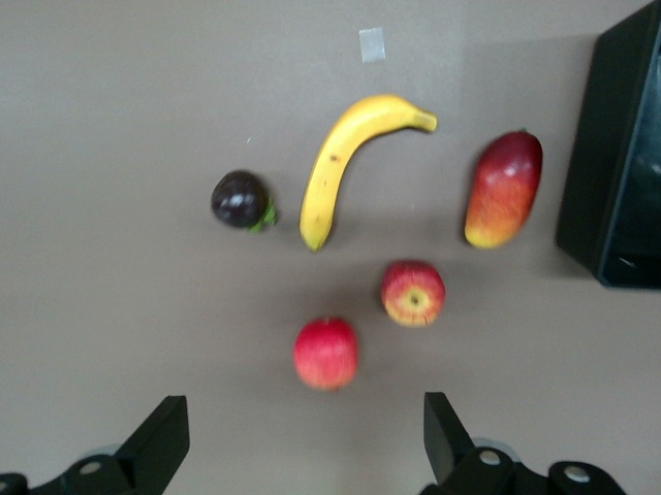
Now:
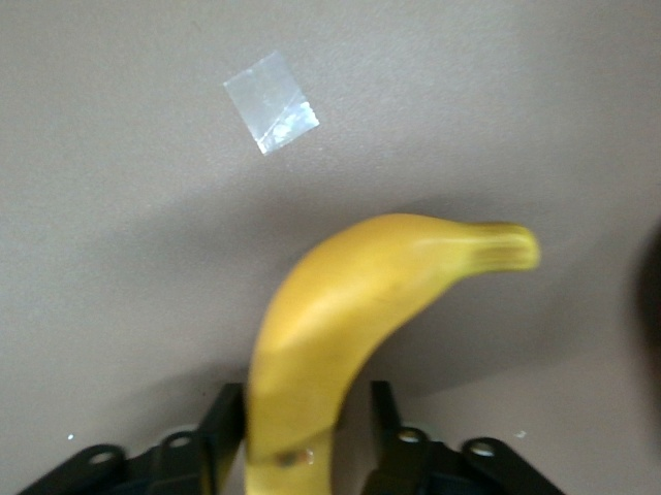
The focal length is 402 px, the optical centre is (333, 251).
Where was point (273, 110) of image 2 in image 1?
[371, 47]
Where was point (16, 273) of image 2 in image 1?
[259, 69]
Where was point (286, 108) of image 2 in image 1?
[376, 48]
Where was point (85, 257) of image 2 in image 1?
[286, 73]
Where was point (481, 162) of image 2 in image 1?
[434, 93]
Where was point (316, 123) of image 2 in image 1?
[384, 57]
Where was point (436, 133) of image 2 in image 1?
[422, 77]
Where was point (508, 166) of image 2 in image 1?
[442, 99]
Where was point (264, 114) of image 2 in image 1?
[368, 48]
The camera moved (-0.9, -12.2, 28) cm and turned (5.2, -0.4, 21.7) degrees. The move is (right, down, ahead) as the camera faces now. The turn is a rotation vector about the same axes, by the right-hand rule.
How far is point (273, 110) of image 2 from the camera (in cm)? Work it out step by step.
Match in image 1: (371, 47)
Lens distortion: small
Corrected for the turn = (371, 47) rotated by (-5.2, 0.4, -21.7) degrees = (304, 90)
Shift in x = 304 - 273 = 31 px
Pixels from centre = 304 - 333 = -29 px
Depth = (focal length * move right - pixels from centre * move ahead) / shift = (402 * (-0.9) - (-29) * 28) / 31 = (-361.8 - (-812)) / 31 = 450.2 / 31 = 14.5 cm
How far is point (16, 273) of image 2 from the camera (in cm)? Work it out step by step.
Match in image 1: (259, 69)
Lens distortion: small
Corrected for the turn = (259, 69) rotated by (-5.2, 0.4, -21.7) degrees = (211, 149)
Shift in x = 211 - 16 = 195 px
Pixels from centre = 211 - 333 = -122 px
Depth = (focal length * move right - pixels from centre * move ahead) / shift = (402 * (-0.9) - (-122) * 28) / 195 = (-361.8 - (-3416)) / 195 = 3054.2 / 195 = 15.7 cm
